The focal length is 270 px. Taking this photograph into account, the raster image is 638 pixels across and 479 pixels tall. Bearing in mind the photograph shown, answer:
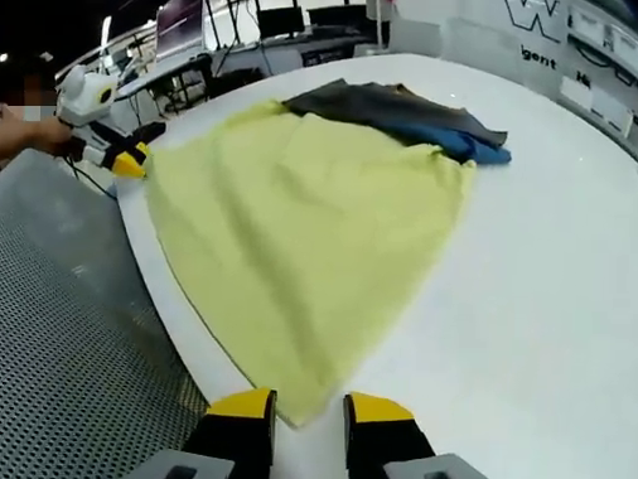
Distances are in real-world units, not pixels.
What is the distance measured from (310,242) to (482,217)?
14.4 cm

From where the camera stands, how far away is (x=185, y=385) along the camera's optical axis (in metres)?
0.12

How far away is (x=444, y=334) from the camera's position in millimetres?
132

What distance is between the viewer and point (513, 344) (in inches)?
4.71

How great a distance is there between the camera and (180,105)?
348.7 cm

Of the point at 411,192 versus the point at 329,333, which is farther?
the point at 411,192

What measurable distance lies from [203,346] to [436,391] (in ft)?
0.45

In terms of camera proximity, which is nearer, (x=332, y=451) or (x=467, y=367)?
(x=332, y=451)

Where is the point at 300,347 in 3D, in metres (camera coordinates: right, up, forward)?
(-0.009, -0.056, 0.132)

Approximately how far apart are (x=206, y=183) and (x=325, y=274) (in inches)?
6.69

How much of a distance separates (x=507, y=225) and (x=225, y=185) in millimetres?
255

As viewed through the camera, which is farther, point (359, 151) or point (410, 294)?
point (359, 151)

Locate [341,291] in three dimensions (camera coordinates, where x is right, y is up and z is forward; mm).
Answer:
(13, -30, 153)

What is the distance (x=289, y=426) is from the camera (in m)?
0.11

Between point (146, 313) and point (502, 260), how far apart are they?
26.4 centimetres

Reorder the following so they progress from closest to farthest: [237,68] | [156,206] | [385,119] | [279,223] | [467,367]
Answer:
[467,367]
[279,223]
[156,206]
[385,119]
[237,68]

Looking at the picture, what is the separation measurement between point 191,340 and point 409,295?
0.448ft

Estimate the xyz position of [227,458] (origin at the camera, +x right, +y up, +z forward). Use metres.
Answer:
(-0.026, -0.063, 0.055)

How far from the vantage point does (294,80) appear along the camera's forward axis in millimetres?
570

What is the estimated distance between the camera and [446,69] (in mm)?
674

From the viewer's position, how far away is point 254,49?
2.02 meters

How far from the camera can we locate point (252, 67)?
7.166ft

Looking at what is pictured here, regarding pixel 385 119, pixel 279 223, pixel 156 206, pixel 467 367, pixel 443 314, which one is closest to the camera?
pixel 467 367
